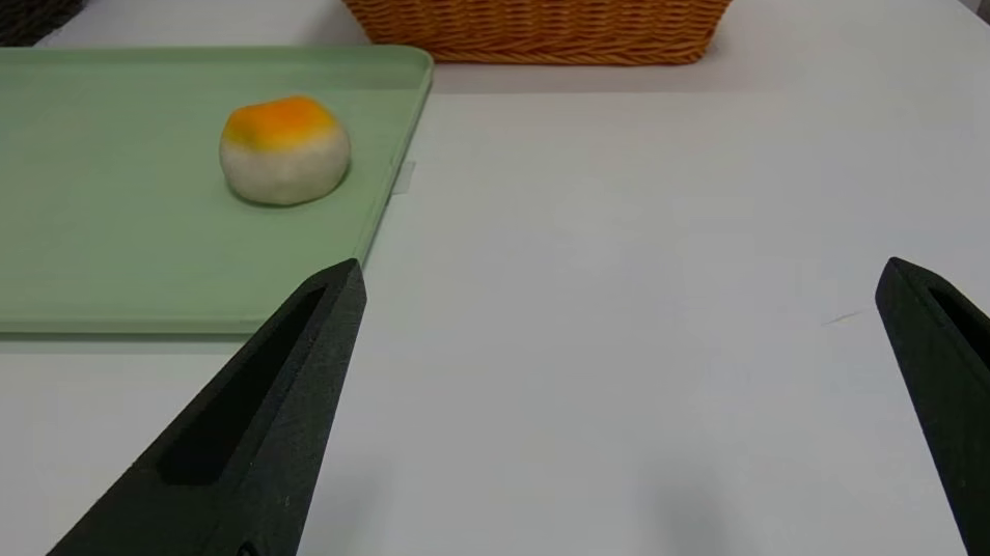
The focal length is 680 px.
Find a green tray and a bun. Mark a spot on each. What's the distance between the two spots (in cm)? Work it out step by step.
Green tray: pixel (48, 192), depth ~ 34.2 cm
Bun: pixel (284, 150), depth ~ 31.4 cm
Offset across the image ~ 13.5 cm
Depth offset = 34.2 - 31.4 = 2.8 cm
Straight-line distance = sqrt(offset across the image**2 + depth offset**2) = sqrt(13.5**2 + 2.8**2) = 13.8 cm
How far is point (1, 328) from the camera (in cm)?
26.3
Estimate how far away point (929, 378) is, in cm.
10.1
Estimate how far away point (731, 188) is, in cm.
34.6
